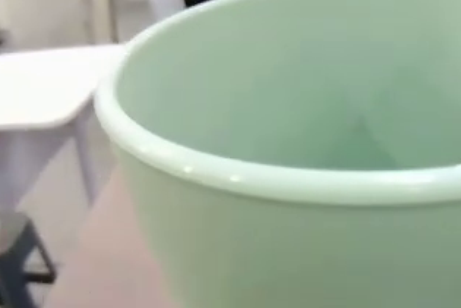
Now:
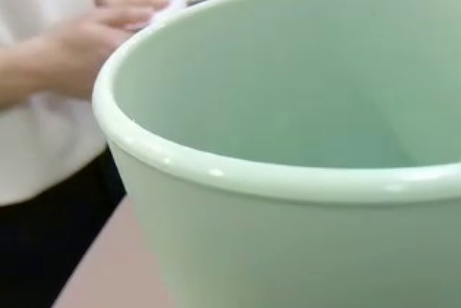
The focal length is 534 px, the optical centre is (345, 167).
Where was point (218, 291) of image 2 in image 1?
on the gripper
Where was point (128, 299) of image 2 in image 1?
out of view
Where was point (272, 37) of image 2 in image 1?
moved
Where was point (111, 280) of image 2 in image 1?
out of view
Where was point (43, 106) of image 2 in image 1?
out of view
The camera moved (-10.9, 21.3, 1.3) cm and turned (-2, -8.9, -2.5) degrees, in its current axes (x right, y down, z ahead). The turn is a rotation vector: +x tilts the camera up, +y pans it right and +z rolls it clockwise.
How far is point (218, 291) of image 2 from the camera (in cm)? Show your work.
Match in image 1: it moves with the camera, so can't triangulate
Estimated depth: about 6.6 cm
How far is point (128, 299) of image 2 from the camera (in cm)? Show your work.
Match in image 1: out of view, so can't triangulate
Estimated depth: about 29.4 cm
